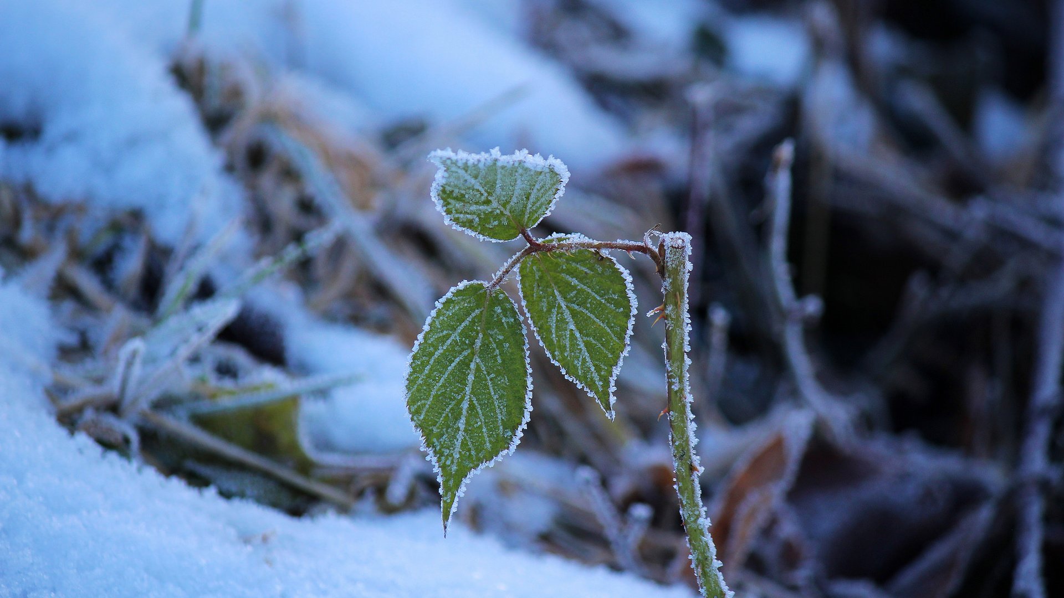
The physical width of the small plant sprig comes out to 64 millimetres.
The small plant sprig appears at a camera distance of 193 millimetres.
